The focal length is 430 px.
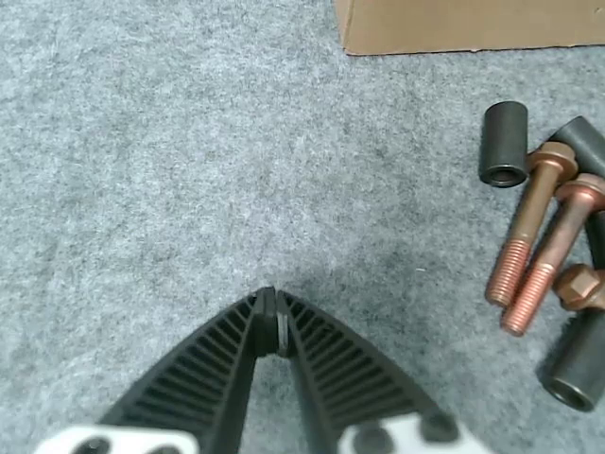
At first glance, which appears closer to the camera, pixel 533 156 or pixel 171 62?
pixel 533 156

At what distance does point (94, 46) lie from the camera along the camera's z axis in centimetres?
20.5

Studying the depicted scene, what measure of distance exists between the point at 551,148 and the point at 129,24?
20.5 cm

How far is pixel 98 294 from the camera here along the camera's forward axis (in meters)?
0.16

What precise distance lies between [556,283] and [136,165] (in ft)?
0.59

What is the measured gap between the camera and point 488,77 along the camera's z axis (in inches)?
8.39

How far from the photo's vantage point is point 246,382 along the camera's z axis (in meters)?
0.10

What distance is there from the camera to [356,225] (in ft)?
0.59

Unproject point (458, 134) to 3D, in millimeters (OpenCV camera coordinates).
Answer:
(73, -43, 199)

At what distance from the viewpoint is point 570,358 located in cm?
15.3

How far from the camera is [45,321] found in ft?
0.52

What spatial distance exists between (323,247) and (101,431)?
0.377ft

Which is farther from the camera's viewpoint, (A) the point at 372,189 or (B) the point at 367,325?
(A) the point at 372,189

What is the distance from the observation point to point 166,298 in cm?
16.4

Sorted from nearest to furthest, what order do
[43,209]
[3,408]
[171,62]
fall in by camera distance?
[3,408] → [43,209] → [171,62]

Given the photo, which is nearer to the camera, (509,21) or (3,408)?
(3,408)

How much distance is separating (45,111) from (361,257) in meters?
0.15

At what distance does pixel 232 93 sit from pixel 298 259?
0.09 m

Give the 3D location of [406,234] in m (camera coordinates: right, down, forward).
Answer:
(0.045, 0.003, 0.180)

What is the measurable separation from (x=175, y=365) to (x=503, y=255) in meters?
0.14

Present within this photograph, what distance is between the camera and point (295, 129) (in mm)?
195

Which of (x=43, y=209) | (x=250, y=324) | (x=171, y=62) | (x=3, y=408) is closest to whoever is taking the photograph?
(x=250, y=324)

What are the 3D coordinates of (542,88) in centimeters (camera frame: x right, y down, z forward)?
(12.0, -6.9, 21.3)
